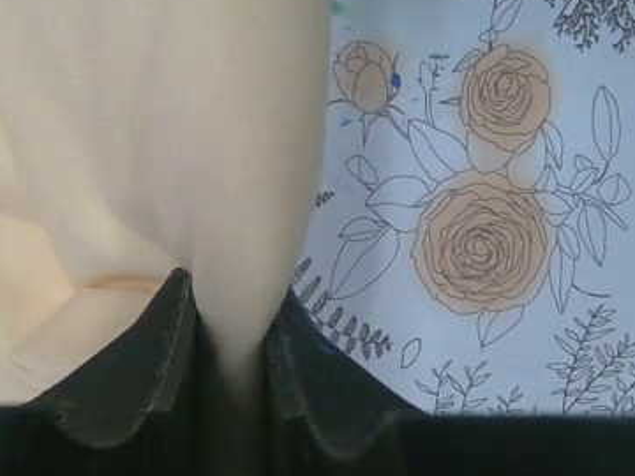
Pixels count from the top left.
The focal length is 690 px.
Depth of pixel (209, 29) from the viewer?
I'd say 106 millimetres.
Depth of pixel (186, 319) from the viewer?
I'd say 111 millimetres.
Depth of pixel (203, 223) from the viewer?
I'd say 112 millimetres.
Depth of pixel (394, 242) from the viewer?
I'd say 194 millimetres.
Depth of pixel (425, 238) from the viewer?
I'd say 195 millimetres.
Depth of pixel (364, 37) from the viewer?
I'd say 185 millimetres.
